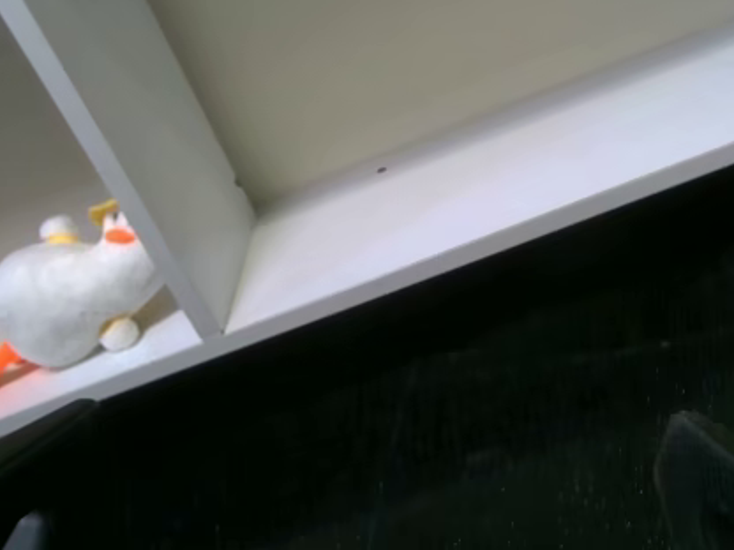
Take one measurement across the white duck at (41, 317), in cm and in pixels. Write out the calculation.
Actual size ≈ 7.5 cm
Edge pixels: (17, 251), (60, 367)
Apparent size = √((60 − 17)² + (367 − 251)²) = 124 px
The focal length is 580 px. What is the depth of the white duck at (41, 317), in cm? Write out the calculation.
Distance = focal length × actual size / apparent size = 580 × 7.5 / 124 = 35.1 cm
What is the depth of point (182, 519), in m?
0.346
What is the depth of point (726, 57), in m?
0.406
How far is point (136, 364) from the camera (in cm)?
32.8
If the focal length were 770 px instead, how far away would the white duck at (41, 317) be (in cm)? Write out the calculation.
Distance = focal length × actual size / apparent size = 770 × 7.5 / 124 = 46.6 cm
